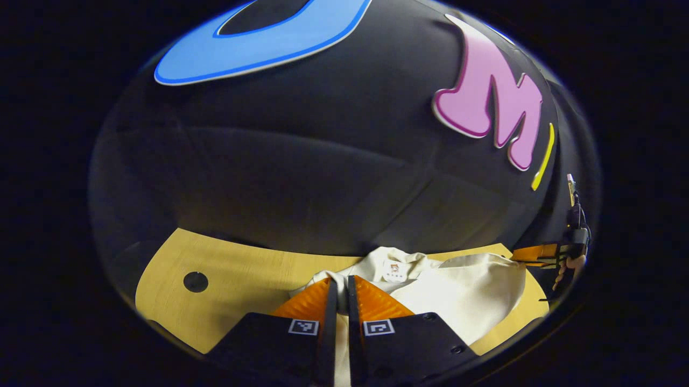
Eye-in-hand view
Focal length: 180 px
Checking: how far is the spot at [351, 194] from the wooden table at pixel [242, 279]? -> 27.6 cm
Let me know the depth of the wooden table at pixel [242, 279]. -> 25.2 cm
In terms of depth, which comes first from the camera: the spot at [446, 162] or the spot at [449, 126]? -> the spot at [449, 126]
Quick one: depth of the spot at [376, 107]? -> 15.7 cm
